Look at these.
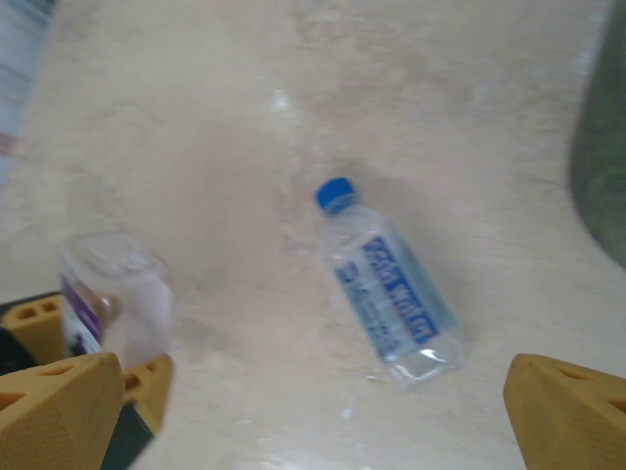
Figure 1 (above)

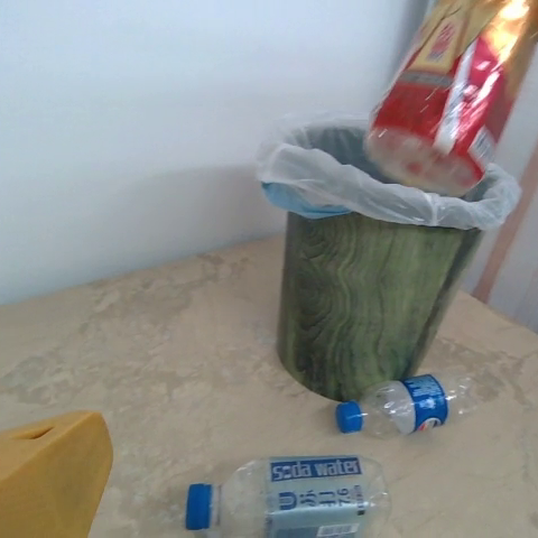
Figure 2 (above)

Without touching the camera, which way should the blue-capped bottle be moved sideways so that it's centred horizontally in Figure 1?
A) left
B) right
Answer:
A
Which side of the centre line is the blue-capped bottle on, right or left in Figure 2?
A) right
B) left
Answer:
A
